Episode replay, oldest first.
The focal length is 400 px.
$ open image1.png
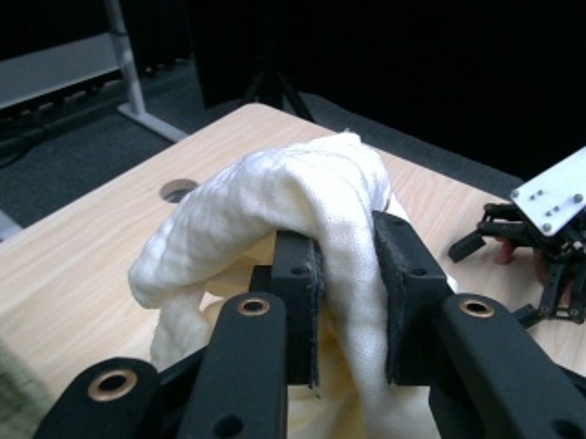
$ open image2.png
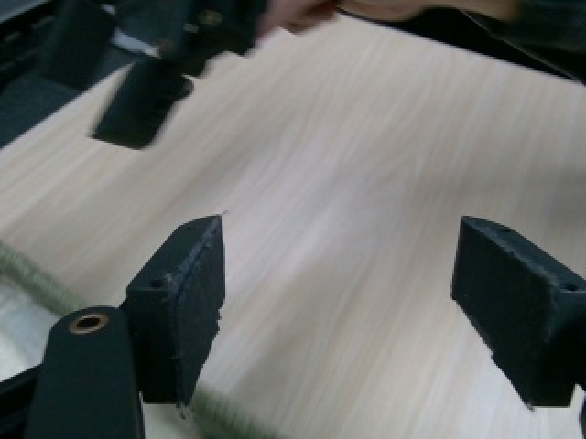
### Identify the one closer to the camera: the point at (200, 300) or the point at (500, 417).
point at (200, 300)

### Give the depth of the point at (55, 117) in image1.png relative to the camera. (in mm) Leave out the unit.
1904

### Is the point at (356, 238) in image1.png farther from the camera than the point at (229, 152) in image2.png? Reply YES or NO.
NO

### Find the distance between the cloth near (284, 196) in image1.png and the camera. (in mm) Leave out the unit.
96

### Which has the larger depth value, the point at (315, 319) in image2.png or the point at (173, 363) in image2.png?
point at (315, 319) in image2.png

